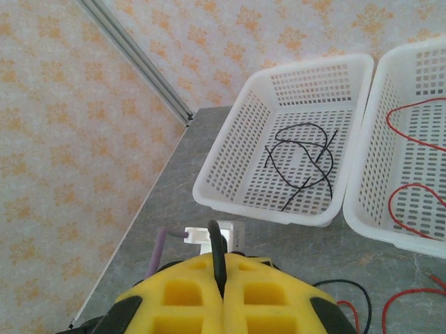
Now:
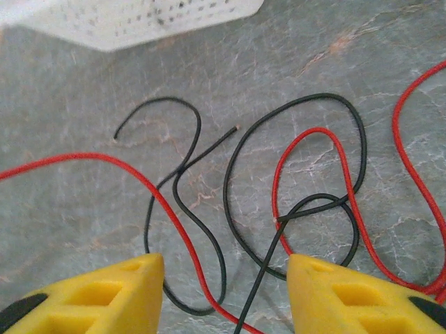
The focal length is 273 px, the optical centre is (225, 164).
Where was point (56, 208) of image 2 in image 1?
hidden
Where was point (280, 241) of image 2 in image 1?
out of view
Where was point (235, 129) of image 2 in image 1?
hidden
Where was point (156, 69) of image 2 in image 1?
[265, 232]
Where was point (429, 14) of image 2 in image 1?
[407, 262]
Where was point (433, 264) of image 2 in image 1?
out of view
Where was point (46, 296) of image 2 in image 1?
on the gripper
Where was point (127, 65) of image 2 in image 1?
[247, 221]
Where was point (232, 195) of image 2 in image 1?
hidden
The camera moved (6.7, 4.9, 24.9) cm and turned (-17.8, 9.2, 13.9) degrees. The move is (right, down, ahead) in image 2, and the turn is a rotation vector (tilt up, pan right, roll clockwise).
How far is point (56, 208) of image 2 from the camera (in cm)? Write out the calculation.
Match in image 1: hidden, so can't triangulate
Depth ≈ 29.8 cm
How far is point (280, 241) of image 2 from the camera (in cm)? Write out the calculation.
Match in image 1: out of view, so can't triangulate
Depth ≈ 17.9 cm
